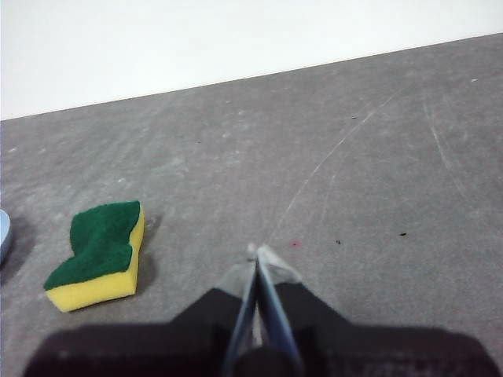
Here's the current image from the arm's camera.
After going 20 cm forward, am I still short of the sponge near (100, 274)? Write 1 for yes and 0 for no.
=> 0
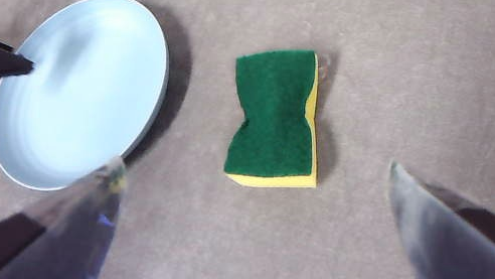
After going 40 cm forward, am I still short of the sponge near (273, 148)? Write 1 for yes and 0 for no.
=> 0
